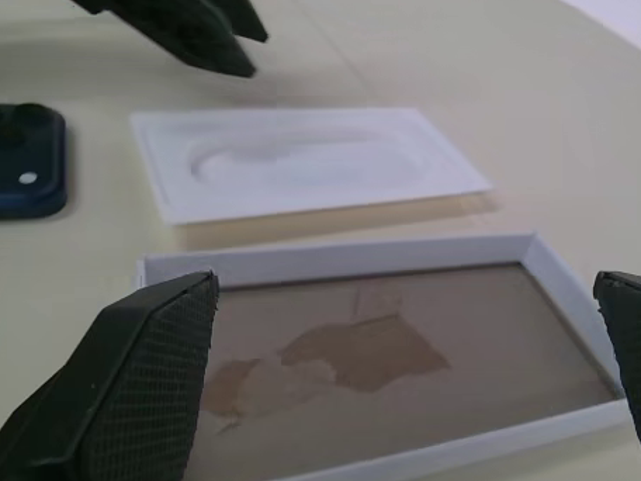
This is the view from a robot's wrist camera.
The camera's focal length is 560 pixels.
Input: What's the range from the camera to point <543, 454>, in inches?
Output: About 7.2 in.
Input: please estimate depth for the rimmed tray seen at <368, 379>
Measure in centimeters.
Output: About 20.0 cm.
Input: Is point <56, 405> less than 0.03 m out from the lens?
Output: Nope.
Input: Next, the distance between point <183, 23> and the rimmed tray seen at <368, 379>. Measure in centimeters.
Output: About 20.5 cm.
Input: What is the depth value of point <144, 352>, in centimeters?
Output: About 7.1 cm.
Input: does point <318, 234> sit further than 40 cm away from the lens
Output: Nope.
